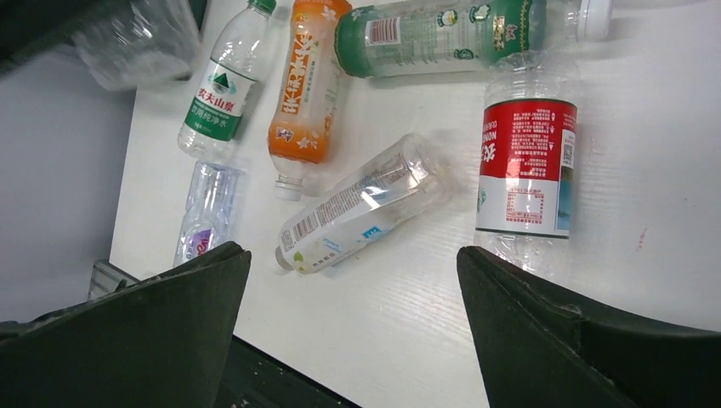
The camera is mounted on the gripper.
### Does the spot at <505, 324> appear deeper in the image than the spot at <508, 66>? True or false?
False.

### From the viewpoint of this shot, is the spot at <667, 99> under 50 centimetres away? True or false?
True.

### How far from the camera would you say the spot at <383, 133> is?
I'd say 37.8 centimetres.

